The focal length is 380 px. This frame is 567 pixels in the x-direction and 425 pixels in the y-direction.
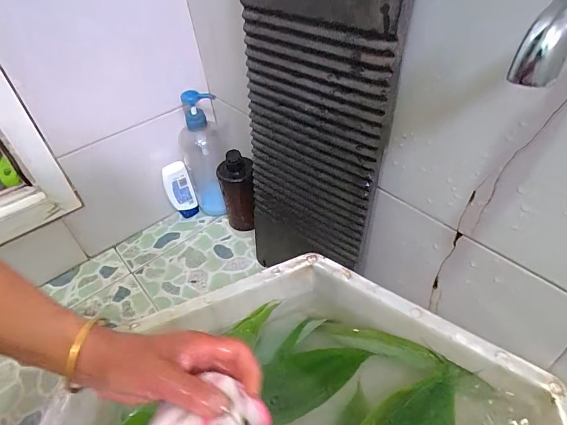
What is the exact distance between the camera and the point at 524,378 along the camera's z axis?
0.408 meters

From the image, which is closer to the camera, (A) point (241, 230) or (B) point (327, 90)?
(B) point (327, 90)

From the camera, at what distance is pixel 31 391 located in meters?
0.554

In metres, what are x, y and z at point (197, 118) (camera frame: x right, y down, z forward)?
(-0.154, -0.168, 0.668)

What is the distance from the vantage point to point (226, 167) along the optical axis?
69.3cm

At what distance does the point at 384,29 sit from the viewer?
325 mm

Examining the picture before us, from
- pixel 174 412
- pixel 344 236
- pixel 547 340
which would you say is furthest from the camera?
pixel 344 236

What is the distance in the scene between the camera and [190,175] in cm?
72.7

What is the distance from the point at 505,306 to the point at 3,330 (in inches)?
18.81

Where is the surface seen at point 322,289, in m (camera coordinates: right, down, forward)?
(0.056, 0.111, 0.541)

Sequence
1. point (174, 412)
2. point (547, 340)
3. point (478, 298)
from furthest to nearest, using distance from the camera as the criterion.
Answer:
1. point (478, 298)
2. point (547, 340)
3. point (174, 412)

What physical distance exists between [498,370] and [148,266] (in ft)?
1.901

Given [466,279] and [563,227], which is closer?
[563,227]

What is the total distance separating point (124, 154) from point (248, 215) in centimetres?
27.7

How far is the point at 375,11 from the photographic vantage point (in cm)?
32.8

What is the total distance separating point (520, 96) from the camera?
11.61 inches

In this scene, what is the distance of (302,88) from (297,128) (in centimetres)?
4.9

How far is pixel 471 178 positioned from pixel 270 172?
10.62 inches

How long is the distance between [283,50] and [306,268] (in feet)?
0.944

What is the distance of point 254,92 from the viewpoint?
478 millimetres

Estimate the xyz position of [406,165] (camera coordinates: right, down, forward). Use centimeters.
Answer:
(14.1, -5.3, 42.8)

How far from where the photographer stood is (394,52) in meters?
0.335

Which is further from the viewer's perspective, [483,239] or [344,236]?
[344,236]
